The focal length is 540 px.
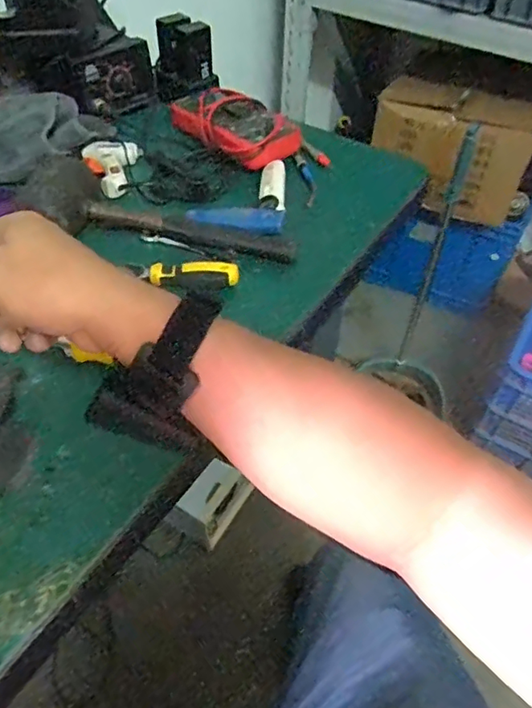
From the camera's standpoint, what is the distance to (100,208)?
56.8 centimetres

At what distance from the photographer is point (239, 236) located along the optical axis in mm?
565

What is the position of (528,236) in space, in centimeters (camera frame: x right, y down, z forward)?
(95.3, -42.8, 194.4)

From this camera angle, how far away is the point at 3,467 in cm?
40.2

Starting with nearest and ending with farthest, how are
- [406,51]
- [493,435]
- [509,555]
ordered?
[509,555], [493,435], [406,51]

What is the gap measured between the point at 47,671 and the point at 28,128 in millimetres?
618

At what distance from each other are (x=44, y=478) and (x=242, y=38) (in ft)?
4.892

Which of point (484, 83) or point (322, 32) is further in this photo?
point (322, 32)

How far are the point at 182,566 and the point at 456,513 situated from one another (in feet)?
1.355

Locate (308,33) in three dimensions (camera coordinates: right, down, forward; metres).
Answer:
(0.114, -0.869, 1.449)

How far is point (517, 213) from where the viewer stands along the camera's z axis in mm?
1524

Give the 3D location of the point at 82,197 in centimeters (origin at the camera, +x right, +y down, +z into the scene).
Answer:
(-19.1, -16.3, 55.7)

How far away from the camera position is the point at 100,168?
0.653m

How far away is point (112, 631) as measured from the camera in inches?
22.23

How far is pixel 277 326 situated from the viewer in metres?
0.577

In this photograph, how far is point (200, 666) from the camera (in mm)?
570

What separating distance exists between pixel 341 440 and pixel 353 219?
18.67 inches

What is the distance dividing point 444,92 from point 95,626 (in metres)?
1.579

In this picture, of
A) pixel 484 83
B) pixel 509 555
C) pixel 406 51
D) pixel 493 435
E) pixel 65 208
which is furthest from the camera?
pixel 406 51

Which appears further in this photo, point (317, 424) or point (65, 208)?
point (65, 208)

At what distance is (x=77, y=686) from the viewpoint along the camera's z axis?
0.538 meters

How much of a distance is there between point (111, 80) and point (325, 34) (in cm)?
121.8

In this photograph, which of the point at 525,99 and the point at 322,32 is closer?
the point at 525,99
